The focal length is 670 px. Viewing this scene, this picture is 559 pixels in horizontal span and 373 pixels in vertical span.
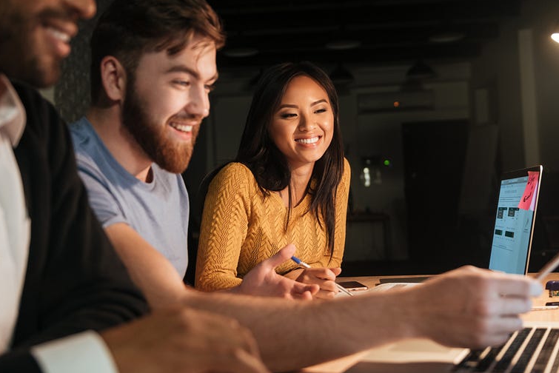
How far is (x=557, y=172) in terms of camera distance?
6.78 meters

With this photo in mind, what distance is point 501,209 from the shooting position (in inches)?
82.6

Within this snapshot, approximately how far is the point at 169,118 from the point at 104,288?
0.62 m

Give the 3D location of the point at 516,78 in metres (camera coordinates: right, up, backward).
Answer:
(3.02, 1.37, -8.63)

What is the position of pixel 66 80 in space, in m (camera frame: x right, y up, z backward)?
(-1.57, 0.78, -4.92)

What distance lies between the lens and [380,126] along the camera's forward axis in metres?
11.2

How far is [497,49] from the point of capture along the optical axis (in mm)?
9363

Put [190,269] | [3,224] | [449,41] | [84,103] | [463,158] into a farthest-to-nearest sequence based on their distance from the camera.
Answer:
[463,158] > [449,41] > [84,103] > [190,269] > [3,224]

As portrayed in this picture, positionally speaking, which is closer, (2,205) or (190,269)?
(2,205)

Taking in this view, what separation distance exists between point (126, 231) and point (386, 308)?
518 mm

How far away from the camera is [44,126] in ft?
3.37

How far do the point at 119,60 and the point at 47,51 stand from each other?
66 centimetres

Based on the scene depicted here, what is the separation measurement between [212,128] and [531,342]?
33.4ft

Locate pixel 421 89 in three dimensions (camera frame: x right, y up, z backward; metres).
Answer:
(2.28, 1.56, -10.81)

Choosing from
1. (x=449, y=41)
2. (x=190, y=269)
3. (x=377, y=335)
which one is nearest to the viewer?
(x=377, y=335)

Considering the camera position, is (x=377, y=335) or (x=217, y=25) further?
(x=217, y=25)

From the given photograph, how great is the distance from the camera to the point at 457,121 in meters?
10.9

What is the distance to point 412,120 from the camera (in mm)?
11138

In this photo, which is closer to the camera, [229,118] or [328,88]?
[328,88]

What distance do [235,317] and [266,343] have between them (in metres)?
0.07

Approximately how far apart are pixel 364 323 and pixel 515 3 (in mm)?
8263

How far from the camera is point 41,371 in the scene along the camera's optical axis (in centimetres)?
63

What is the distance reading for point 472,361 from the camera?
3.41 feet
